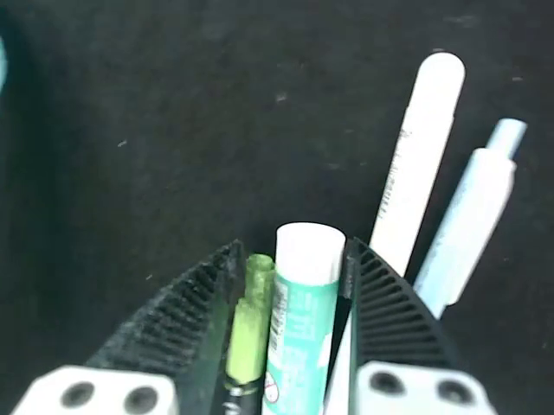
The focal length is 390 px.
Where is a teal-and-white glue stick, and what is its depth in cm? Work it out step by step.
Pixel: (299, 320)
Edge pixels: (271, 317), (334, 322)
Size in pixels = √((334 − 271)² + (322 − 317)²) = 63 px
Real size ≈ 1.9 cm
Distance from the camera = focal length × real size / size in pixels = 390 × 1.9 / 63 = 11.8 cm
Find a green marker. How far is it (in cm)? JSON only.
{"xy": [249, 323], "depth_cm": 12.3}
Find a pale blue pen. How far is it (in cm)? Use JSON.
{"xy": [468, 225], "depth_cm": 11.7}
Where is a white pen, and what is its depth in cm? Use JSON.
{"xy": [421, 147], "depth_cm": 11.5}
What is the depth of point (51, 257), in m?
0.13
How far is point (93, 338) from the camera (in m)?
0.14
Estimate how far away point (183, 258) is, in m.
0.13
